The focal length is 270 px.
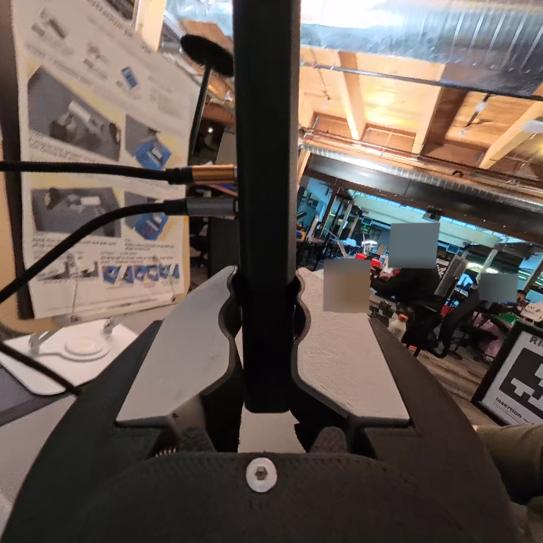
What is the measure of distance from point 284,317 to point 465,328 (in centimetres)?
487.9

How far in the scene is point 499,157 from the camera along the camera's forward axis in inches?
181.00

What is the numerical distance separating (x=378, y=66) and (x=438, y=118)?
5.274 feet

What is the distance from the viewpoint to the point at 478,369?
3644mm

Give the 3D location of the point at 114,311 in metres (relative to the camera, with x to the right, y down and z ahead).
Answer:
(-0.250, 0.065, 0.419)

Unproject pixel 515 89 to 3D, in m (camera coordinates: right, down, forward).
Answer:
(1.914, -1.417, 2.233)

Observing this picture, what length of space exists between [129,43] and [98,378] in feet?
1.848

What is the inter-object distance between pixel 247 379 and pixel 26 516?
8.4cm

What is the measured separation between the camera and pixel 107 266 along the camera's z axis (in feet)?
1.406

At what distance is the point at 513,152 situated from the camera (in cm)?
506.8

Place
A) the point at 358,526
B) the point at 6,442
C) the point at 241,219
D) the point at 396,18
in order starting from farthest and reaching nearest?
the point at 396,18 > the point at 6,442 > the point at 241,219 > the point at 358,526

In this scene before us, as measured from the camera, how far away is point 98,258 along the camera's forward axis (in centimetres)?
41.6

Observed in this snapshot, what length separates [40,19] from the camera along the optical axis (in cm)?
33.4

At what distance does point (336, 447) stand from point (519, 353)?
1048 millimetres

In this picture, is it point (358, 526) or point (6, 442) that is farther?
point (6, 442)

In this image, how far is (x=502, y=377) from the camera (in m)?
0.810

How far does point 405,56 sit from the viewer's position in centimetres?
232.7

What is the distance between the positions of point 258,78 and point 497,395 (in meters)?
1.098

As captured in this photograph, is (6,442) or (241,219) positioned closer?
(241,219)

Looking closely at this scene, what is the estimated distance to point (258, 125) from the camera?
0.102 m

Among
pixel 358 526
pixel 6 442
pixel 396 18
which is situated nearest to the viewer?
pixel 358 526

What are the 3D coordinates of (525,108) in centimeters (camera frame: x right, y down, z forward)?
(343.6, -218.9, 383.0)
